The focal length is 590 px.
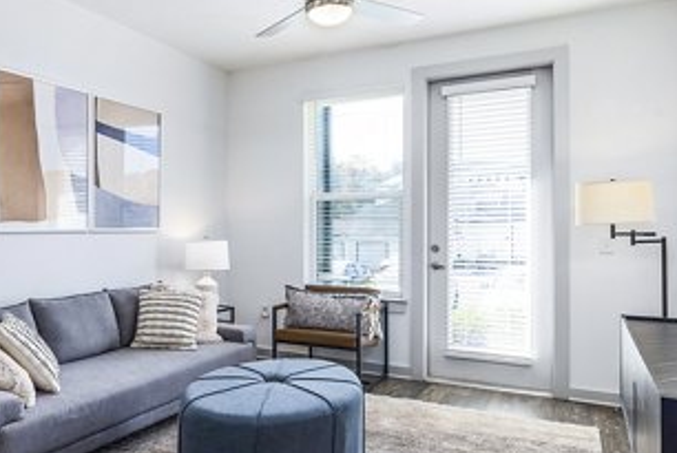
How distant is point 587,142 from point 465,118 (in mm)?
910

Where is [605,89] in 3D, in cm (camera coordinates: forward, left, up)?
(468, -183, 96)

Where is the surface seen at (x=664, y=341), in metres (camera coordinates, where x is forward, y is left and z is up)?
(3.14, -1.53, -0.57)

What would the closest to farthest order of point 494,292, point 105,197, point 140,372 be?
point 140,372 < point 105,197 < point 494,292

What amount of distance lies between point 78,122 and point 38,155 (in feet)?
1.47

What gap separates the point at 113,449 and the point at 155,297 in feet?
3.99

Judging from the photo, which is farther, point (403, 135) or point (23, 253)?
point (403, 135)

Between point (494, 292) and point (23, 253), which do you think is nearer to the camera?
point (23, 253)

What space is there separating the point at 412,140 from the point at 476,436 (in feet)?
8.13

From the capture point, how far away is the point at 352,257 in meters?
5.44

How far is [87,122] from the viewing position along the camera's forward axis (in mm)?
3976

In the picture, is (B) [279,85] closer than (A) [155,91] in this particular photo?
No

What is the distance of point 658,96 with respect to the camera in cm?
457

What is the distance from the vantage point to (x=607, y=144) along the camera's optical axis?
4661mm

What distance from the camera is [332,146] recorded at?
18.3 feet

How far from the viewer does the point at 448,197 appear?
514 cm

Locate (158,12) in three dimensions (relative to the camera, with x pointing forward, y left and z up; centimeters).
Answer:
(417, 133, 155)

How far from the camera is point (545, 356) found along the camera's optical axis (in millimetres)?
4826

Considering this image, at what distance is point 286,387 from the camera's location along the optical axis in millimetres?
2817

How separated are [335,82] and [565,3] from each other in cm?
185

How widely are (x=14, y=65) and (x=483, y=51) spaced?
3.48 m

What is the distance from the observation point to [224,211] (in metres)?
5.75

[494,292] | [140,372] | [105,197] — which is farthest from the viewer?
[494,292]
